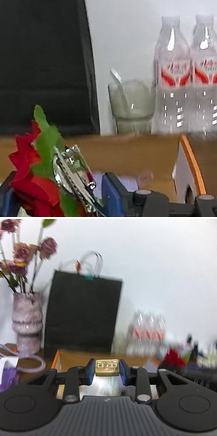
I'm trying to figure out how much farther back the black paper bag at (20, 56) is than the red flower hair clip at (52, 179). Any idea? 328 mm
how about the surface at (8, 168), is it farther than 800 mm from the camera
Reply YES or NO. NO
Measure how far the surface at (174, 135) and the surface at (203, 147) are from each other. 145 mm
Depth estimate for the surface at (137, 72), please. 553 mm
